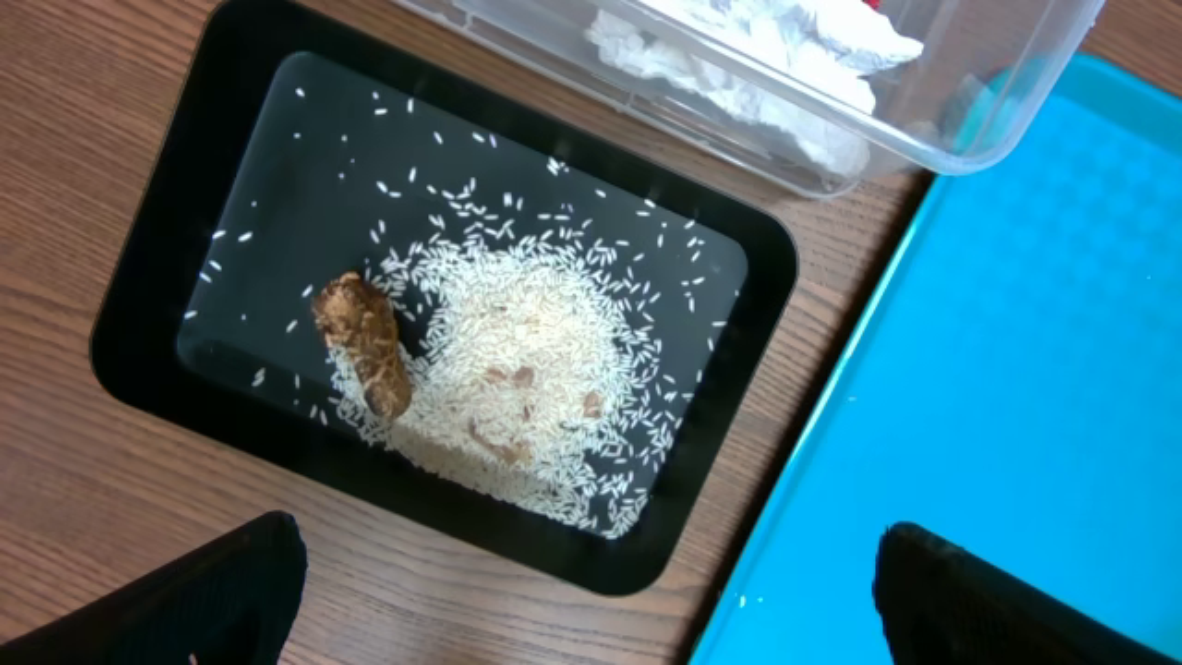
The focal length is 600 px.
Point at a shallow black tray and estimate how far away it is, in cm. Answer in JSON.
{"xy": [261, 30], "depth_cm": 26.0}
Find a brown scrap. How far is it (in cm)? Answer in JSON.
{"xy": [351, 307], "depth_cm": 27.0}
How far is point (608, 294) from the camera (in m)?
0.294
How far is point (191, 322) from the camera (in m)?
0.291
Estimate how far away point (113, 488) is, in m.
0.301
